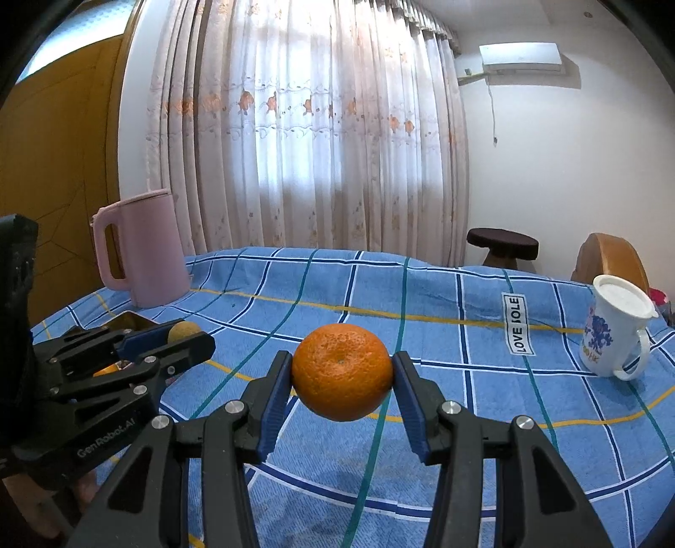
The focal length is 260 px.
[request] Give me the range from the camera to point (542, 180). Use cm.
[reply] about 156.6 centimeters
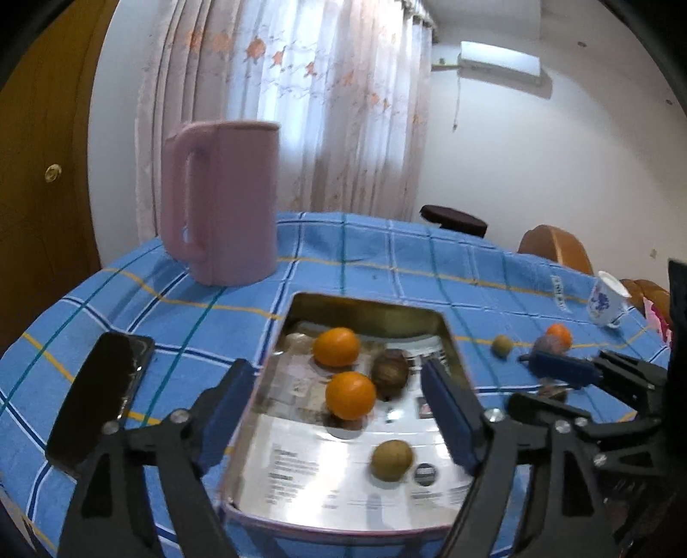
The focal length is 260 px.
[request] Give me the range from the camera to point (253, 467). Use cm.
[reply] about 13.6 centimeters
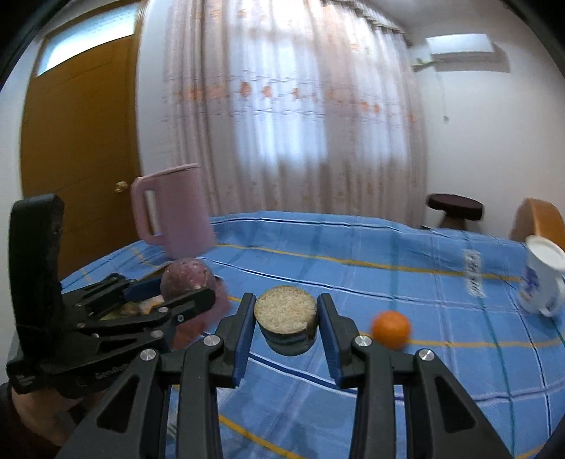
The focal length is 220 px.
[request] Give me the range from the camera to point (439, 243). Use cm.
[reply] about 31.2 centimeters
